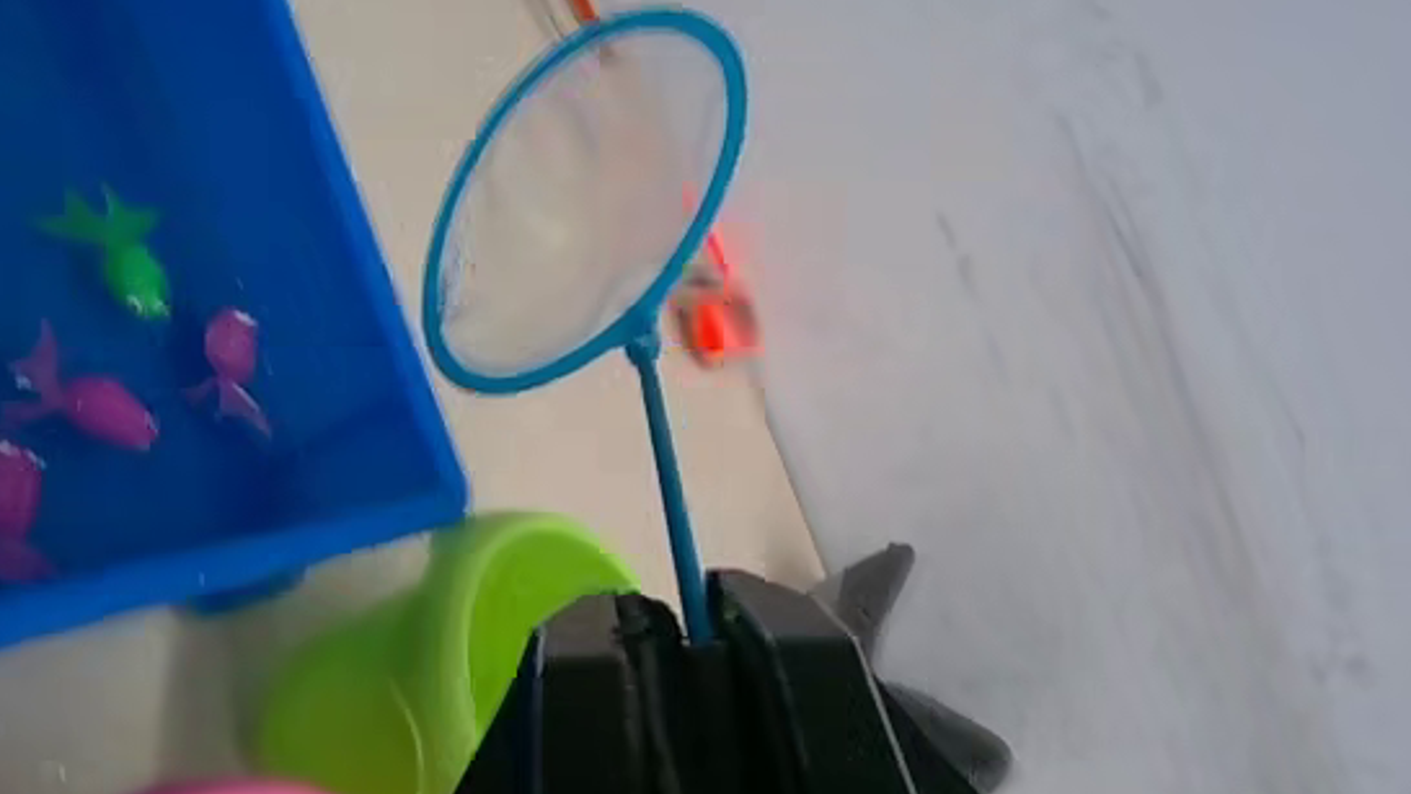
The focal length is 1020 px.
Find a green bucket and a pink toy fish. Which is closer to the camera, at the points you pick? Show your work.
Green bucket: pixel (419, 681), depth ≈ 24.5 cm
Pink toy fish: pixel (228, 340), depth ≈ 29.9 cm
Depths: 24.5 < 29.9
Closer to the camera: green bucket
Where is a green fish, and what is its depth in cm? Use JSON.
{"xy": [130, 270], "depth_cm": 28.6}
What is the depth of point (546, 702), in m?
0.070
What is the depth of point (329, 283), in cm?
28.7
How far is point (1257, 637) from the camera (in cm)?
60.9
